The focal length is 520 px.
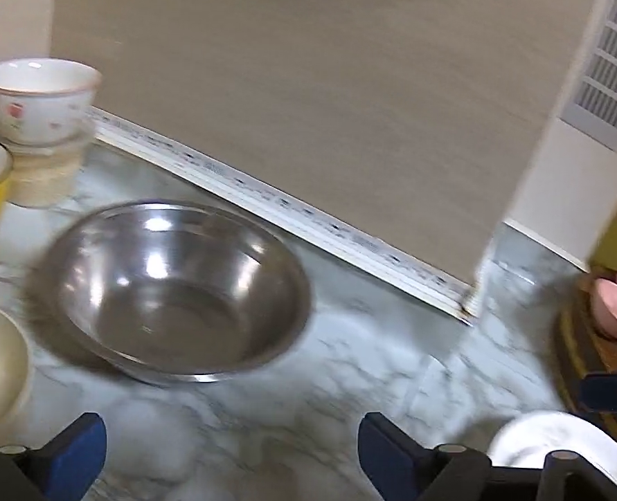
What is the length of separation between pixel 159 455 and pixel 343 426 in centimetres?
13.4

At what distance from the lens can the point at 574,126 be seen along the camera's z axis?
540 millimetres

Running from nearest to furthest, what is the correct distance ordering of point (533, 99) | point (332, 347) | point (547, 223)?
point (533, 99), point (332, 347), point (547, 223)

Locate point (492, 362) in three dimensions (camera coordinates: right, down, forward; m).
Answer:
(0.180, 0.103, 0.470)

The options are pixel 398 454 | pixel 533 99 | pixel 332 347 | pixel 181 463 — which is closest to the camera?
pixel 398 454

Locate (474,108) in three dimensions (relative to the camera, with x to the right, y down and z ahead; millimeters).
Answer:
(123, -104, 355)

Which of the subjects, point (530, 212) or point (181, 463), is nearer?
point (181, 463)

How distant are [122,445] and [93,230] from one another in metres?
0.17

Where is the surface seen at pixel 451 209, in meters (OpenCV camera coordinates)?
(0.113, -0.033, 0.396)

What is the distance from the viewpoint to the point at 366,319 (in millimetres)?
448

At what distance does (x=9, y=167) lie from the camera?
358 mm

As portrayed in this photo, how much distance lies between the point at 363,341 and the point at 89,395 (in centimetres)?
23.0

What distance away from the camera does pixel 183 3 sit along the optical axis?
1.328ft

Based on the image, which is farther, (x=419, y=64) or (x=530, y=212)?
(x=530, y=212)

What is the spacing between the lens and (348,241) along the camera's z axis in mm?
442

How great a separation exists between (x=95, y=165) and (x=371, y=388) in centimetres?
34.9

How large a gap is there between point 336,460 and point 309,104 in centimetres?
27.0

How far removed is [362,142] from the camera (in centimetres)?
40.3

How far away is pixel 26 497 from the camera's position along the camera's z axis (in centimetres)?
6.8

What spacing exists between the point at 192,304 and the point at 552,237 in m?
0.45

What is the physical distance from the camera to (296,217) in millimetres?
450

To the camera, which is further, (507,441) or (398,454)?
(507,441)

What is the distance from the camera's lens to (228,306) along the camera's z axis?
0.41 m
